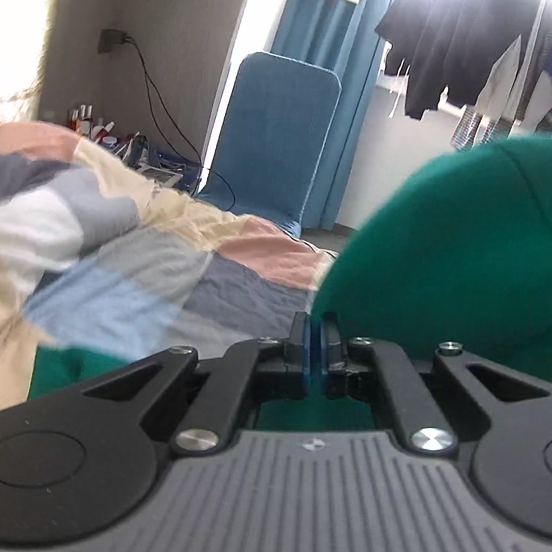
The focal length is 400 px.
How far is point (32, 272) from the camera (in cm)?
44.0
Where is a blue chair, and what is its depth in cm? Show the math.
Pixel: (274, 145)
Opposite edges: (222, 124), (321, 156)
Apparent size = √((321 − 222)² + (156 − 124)²) = 104 px
Actual size ≈ 37.7 cm
Distance from the camera = focal length × actual size / apparent size = 400 × 37.7 / 104 = 145.0 cm
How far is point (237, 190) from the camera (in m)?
1.440
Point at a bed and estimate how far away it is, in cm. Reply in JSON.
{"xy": [115, 262], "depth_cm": 60.2}
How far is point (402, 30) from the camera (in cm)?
153.5
